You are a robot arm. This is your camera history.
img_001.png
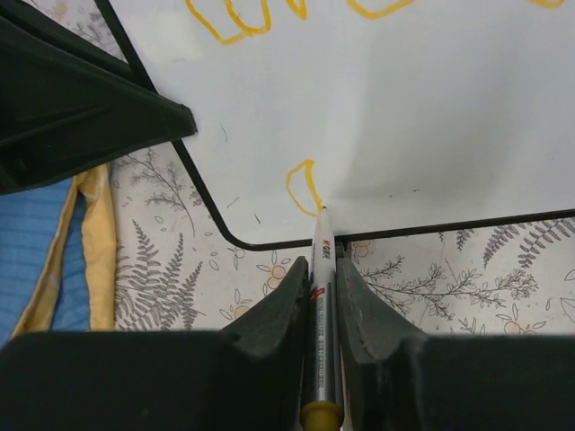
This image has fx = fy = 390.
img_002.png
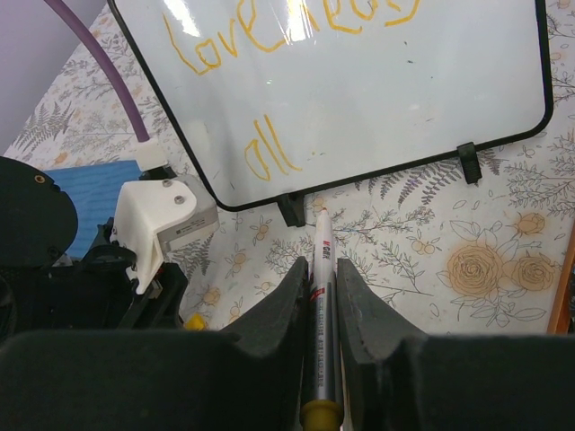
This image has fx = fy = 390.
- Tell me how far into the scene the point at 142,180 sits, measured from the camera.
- I'd estimate 263 mm.
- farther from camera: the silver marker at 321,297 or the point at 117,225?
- The point at 117,225 is further away.
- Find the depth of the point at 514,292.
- Estimated at 267 mm.
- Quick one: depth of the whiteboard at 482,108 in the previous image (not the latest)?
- About 168 mm.
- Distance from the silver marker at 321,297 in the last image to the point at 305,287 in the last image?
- 8 mm or so.
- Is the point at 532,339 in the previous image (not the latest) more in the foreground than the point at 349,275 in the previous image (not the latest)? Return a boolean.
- True
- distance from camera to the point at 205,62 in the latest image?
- About 318 mm from the camera.
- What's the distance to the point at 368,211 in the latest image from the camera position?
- It's about 346 mm away.
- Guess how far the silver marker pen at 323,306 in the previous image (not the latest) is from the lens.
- The silver marker pen at 323,306 in the previous image (not the latest) sits about 116 mm away.
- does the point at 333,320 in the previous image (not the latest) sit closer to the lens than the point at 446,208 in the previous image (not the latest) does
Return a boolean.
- True
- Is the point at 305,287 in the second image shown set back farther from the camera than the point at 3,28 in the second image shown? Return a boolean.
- False
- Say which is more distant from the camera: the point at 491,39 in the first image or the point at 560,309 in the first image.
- The point at 560,309 in the first image is the farther one.
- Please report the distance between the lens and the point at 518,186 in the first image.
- The point at 518,186 in the first image sits about 191 mm away.
